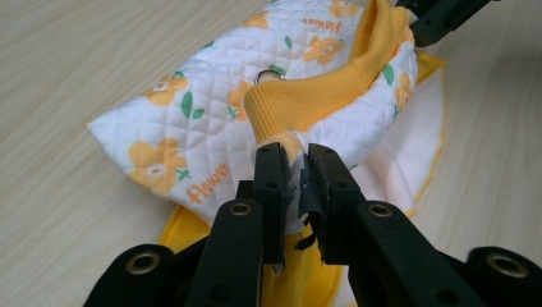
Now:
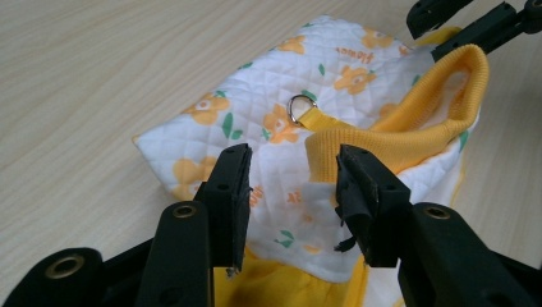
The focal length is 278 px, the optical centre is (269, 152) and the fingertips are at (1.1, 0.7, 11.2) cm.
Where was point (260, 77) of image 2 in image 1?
[222, 55]
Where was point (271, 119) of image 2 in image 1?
[237, 96]
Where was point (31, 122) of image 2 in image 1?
out of view
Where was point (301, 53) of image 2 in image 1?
[264, 27]
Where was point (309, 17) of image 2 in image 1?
out of view
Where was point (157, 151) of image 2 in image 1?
[111, 135]
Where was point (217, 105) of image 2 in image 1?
[175, 85]
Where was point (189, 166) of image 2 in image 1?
[146, 149]
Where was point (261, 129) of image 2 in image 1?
[226, 107]
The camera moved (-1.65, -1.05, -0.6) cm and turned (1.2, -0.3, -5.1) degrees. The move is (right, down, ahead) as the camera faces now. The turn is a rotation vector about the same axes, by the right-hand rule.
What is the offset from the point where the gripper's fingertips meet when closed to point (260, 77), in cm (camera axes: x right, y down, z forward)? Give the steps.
In image 1: (222, 55)
Lens distortion: small
With the camera's turn undone = (222, 55) rotated by (-1.2, 0.3, 5.1) degrees = (232, 58)
Parallax in x = 232 - 260 = -28 px
Pixels from centre = 232 - 269 = -37 px
Depth = (focal length * move right - pixels from centre * move ahead) / parallax = (278 * (-1.65) - (-37) * (-0.6)) / (-28) = (-458.7 - 22.2) / (-28) = -480.9 / (-28) = 17.2 cm
Right of the camera = (x - centre x) * depth / focal length = (260 - 269) * 17.2 / 278 = -0.6 cm
Down from the camera = (y - centre y) * depth / focal length = (77 - 152) * 17.2 / 278 = -4.6 cm
Offset = (right, down, depth) - fingertips = (-0.6, -4.6, 17.2) - (1.1, 0.7, 11.2) = (-1.7, -5.3, 6.0) cm
Would the fingertips close on that exact spot? no
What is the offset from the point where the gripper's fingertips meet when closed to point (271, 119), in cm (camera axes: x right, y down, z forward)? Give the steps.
In image 1: (237, 96)
Lens distortion: small
With the camera's turn undone = (237, 96) rotated by (-1.2, 0.3, 5.1) degrees = (243, 100)
Parallax in x = 243 - 271 = -28 px
Pixels from centre = 243 - 269 = -26 px
Depth = (focal length * move right - pixels from centre * move ahead) / parallax = (278 * (-1.65) - (-26) * (-0.6)) / (-28) = (-458.7 - 15.6) / (-28) = -474.3 / (-28) = 16.9 cm
Right of the camera = (x - centre x) * depth / focal length = (271 - 269) * 16.9 / 278 = 0.1 cm
Down from the camera = (y - centre y) * depth / focal length = (119 - 152) * 16.9 / 278 = -2.0 cm
Offset = (right, down, depth) - fingertips = (0.1, -2.0, 16.9) - (1.1, 0.7, 11.2) = (-1.0, -2.7, 5.7) cm
Would the fingertips close on that exact spot? no
